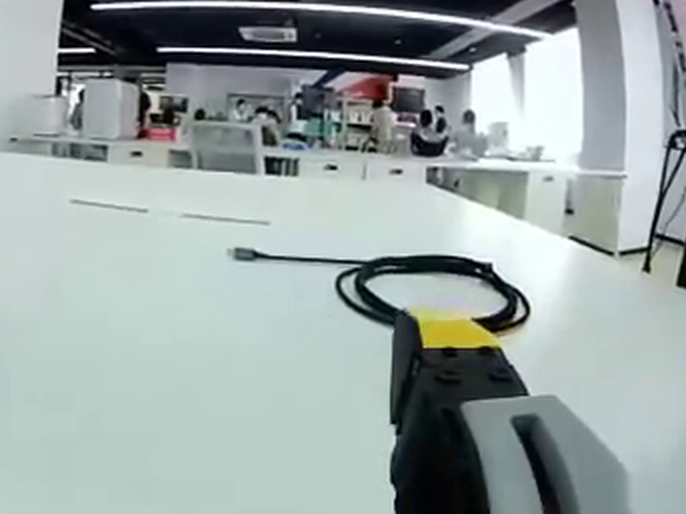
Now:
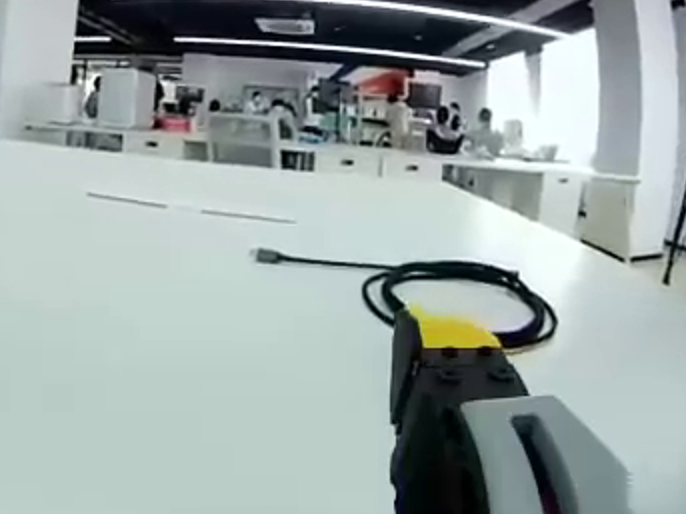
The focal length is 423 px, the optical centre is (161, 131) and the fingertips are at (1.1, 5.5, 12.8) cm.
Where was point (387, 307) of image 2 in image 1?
[362, 301]
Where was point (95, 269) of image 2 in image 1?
[80, 269]
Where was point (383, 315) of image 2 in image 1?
[360, 308]
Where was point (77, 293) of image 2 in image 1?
[63, 291]
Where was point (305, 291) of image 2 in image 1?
[284, 289]
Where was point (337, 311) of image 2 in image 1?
[317, 308]
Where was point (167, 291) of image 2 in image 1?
[149, 288]
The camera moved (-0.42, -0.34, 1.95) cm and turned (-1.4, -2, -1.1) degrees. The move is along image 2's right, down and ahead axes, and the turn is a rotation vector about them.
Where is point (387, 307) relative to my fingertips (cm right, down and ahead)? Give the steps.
Same point in image 1: (362, 301)
Lens distortion: too large to triangulate
Estimated depth: about 25.5 cm
Right of the camera: about 16.4 cm
Down from the camera: about 12.8 cm
Offset = (right, down, depth) - fingertips = (16.4, 12.8, 25.5) - (1.1, 5.5, 12.8) = (15.3, 7.3, 12.7) cm
If I closed now, would that point be between the fingertips? no
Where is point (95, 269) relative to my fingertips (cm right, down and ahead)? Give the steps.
Same point in image 1: (80, 269)
Lens distortion: too large to triangulate
Estimated depth: about 32.4 cm
Right of the camera: about -5.3 cm
Down from the camera: about 11.1 cm
Offset = (right, down, depth) - fingertips = (-5.3, 11.1, 32.4) - (1.1, 5.5, 12.8) = (-6.4, 5.6, 19.6) cm
If I closed now, would that point be between the fingertips? no
